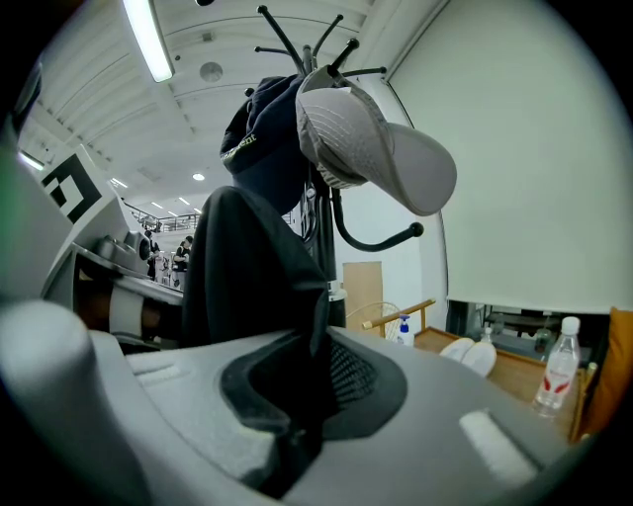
What is the distance between the camera and the grey cap at (376, 148), in millimeters? Digits only. 66
I need to know which is nearer the camera, pixel (260, 224) or pixel (317, 156). pixel (260, 224)
Pixel (382, 261) or the dark clothing at (252, 278): which one is farther away from the camera? pixel (382, 261)
Now find how far the grey cap at (376, 148) is from pixel (382, 261). (Unit: millimeters) Digits only. 1033
Are the camera and pixel (334, 305) separated by more than 300 millimeters? (Y/N) N
